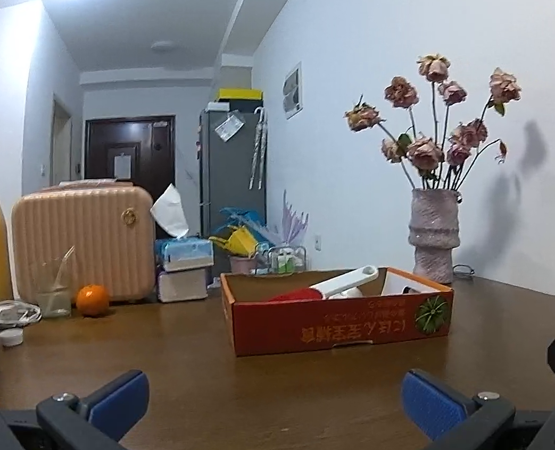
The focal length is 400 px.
In terms of distance from the camera, does the shallow red cardboard box near x=343, y=330 exceed the point at x=218, y=186? Answer yes or no.
No
How far does the camera sit from the long white handle? Round it.
Approx. 61 centimeters
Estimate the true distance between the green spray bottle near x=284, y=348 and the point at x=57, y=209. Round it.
Not found
Give the pixel coordinates of a brown wooden table.
x=194, y=378
What distance is the point at x=482, y=238 from the camera at? Round it.
Approx. 103 centimeters
